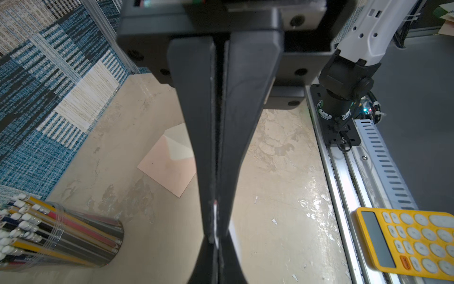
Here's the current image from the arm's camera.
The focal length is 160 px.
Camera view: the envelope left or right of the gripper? left
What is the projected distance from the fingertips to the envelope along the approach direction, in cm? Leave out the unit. 28.8
